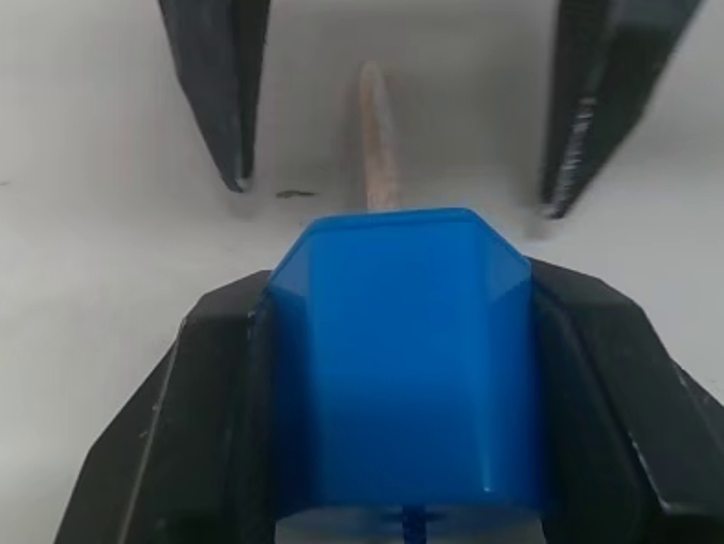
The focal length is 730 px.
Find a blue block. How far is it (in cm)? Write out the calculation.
Position in the image: (408, 397)
Endpoints: (394, 214), (410, 506)
Size in the image = sqrt((410 - 394)**2 + (506 - 214)**2) = 292 px
Real size ~ 3.0 cm
Distance from the camera = focal length * real size / size in the image = 730 * 3.0 / 292 = 7.5 cm
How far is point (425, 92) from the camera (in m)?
0.12
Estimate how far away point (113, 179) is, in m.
0.11
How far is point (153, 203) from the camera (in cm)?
11.2
